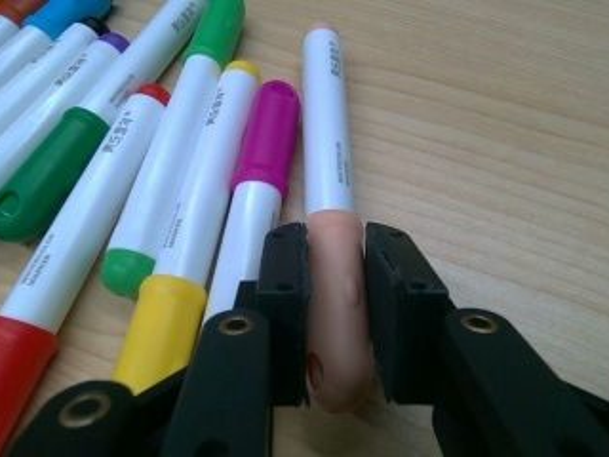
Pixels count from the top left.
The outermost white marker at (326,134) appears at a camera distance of 11.6 centimetres.
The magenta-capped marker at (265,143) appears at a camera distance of 13.3 centimetres.
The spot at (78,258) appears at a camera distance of 11.6 centimetres.
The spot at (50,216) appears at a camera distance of 12.4 centimetres.
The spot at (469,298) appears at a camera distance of 11.8 centimetres.
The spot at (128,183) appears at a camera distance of 12.9 centimetres.
